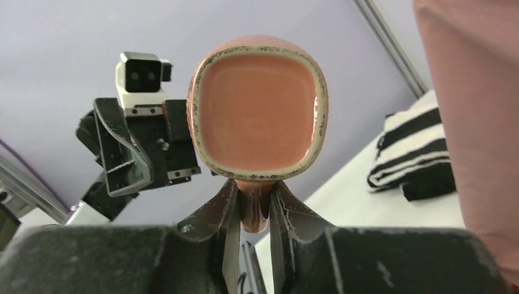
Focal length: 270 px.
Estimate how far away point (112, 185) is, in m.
0.256
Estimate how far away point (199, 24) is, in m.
0.694
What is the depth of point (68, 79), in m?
0.670
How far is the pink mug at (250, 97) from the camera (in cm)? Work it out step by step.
Actual span ~ 5.5 cm
Edges: (219, 46), (298, 174)
Span in the image = sqrt((298 - 219)**2 + (174 - 46)**2) = 150 px
Depth = focal length * actual span / span in the image = 270 * 5.5 / 150 = 9.9 cm
